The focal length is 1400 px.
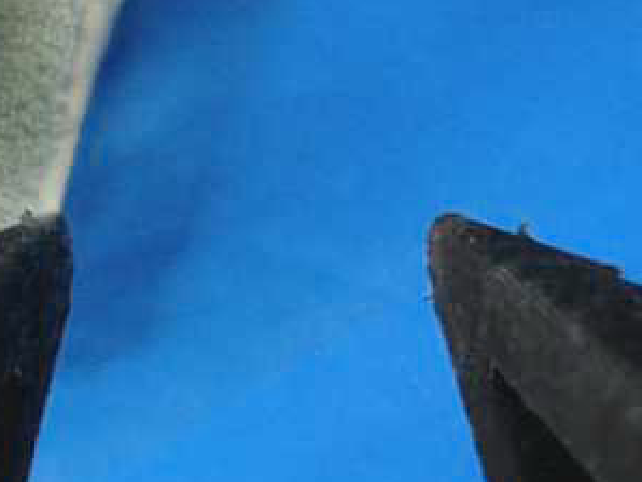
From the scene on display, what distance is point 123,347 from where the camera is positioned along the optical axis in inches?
12.41

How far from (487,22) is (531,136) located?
28mm

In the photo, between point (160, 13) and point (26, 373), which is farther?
point (160, 13)

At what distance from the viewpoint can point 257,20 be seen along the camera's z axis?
0.32 meters

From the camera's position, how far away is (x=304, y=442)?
321 millimetres

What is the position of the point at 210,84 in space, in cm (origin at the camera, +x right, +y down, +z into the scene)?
(-2.5, -3.6, 31.8)

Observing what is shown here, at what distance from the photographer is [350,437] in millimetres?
322

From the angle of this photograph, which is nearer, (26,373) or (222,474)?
(26,373)

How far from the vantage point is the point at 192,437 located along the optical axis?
1.041 ft

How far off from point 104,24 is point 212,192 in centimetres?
4.7

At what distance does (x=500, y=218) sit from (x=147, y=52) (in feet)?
0.29

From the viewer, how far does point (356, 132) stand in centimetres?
32.2

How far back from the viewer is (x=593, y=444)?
11.1 cm

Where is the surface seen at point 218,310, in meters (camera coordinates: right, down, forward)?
(-0.023, 0.016, 0.318)

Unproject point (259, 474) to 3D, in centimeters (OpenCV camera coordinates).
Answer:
(-1.4, 5.3, 31.9)

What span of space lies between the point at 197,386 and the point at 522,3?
117 millimetres

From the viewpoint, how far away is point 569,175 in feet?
1.08

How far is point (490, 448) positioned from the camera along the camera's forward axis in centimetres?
13.7

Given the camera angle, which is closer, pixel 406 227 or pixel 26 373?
pixel 26 373
